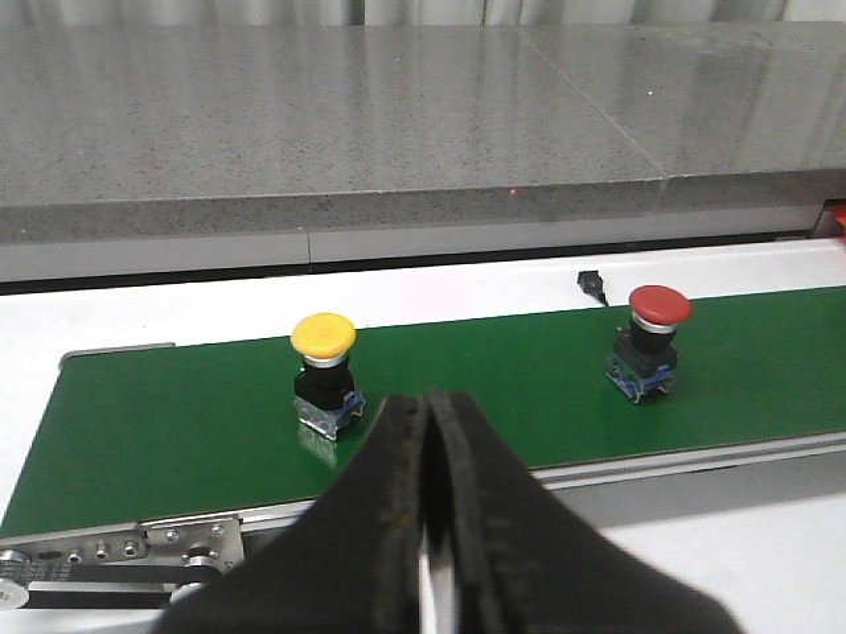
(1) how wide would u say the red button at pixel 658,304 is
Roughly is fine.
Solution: 37 millimeters
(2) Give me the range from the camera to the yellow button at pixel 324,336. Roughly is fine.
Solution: 370 millimeters
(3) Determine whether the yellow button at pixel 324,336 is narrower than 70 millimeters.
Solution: Yes
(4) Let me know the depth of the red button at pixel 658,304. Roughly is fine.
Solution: 411 millimeters
